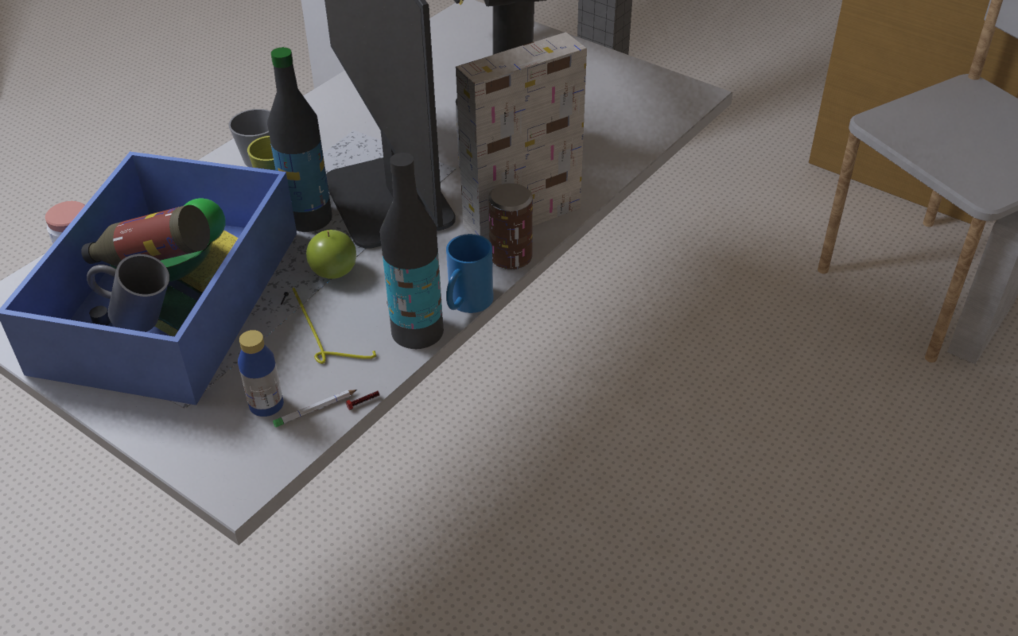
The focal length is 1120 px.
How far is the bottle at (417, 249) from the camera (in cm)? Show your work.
Physical size ≈ 7.3 cm
Opposite edges: (383, 252), (437, 248)
Size in the image = √((437 - 383)² + (252 - 248)²) = 54 px
Depth = focal length × physical size / size in the image = 1120 × 7.3 / 54 = 151.4 cm
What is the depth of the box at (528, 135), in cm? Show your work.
Physical size ≈ 20.0 cm
Opposite edges: (458, 139), (583, 133)
Size in the image = √((583 - 458)² + (139 - 133)²) = 125 px
Depth = focal length × physical size / size in the image = 1120 × 20.0 / 125 = 179.2 cm
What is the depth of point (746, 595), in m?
2.218
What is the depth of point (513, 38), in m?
1.776
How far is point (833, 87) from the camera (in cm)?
308.9
